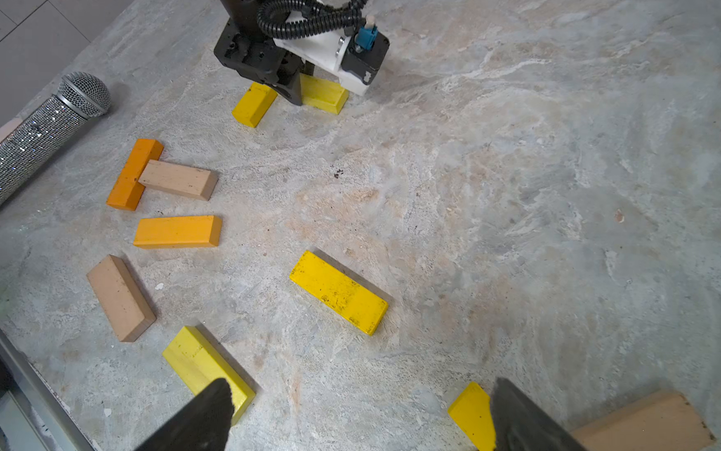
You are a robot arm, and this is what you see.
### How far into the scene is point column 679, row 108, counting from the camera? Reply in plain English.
27.7 centimeters or so.

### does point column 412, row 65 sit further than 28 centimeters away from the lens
Yes.

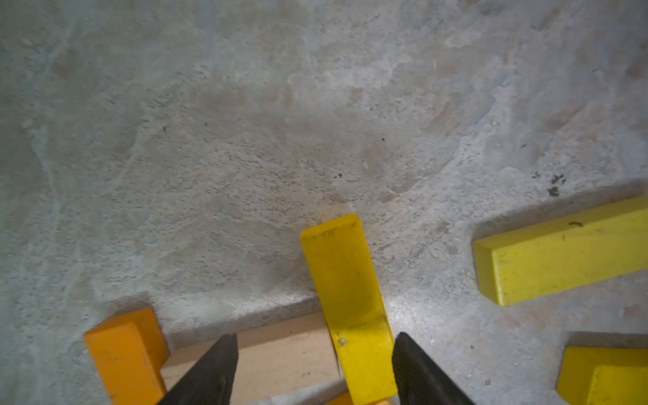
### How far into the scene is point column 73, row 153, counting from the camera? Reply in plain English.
11.1 centimeters or so.

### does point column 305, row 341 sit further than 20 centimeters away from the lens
No.

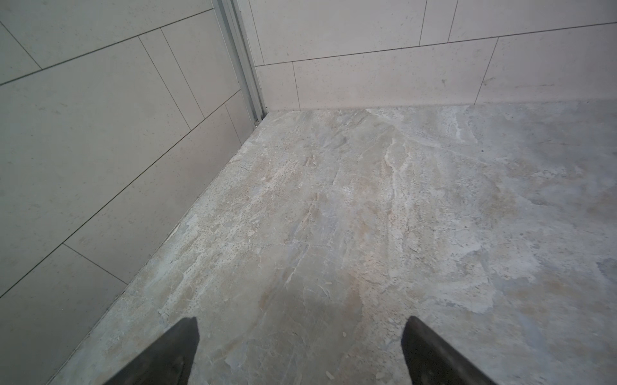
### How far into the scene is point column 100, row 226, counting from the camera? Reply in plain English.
24.7 centimeters or so.

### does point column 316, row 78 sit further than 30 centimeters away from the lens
Yes.

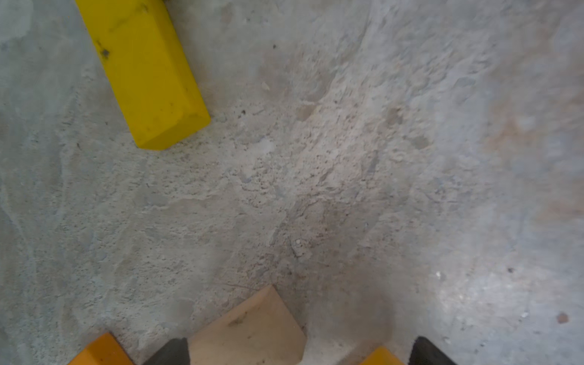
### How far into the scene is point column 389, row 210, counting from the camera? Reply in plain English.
9.8 centimeters or so.

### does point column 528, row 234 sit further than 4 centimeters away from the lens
Yes.

